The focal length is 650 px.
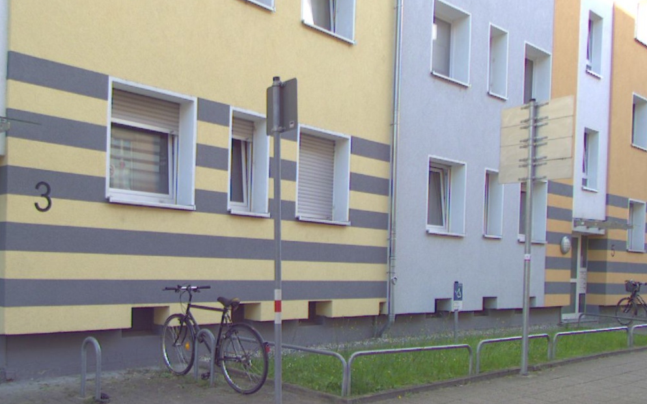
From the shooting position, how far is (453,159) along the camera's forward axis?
1311 centimetres

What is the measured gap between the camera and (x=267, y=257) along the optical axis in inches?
355

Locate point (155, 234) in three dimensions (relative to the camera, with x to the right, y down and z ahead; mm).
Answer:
(-2000, 363, 7499)

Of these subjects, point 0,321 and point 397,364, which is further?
point 397,364

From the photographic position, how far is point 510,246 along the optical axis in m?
14.3

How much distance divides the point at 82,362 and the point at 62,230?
4.86 ft

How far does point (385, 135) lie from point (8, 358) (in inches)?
281

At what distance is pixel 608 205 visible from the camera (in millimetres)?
18171

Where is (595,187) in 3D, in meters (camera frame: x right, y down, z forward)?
(6.57, -0.28, 17.54)

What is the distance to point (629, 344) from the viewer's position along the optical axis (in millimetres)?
12278

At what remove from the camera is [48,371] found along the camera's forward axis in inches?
253

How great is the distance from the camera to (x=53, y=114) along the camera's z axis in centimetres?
653

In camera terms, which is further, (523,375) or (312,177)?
(312,177)

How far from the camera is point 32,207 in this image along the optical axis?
6296 mm

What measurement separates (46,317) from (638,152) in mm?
17335

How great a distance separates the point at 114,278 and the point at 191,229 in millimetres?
1260

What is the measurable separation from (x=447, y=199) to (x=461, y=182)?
401mm

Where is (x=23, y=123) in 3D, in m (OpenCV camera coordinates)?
(-3.00, -0.78, 6.16)

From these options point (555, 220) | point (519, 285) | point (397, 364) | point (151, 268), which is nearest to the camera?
point (151, 268)

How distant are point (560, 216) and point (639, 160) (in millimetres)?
4870

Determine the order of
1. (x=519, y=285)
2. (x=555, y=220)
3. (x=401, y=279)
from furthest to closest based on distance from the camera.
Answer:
(x=555, y=220) > (x=519, y=285) > (x=401, y=279)

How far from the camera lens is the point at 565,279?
1603cm
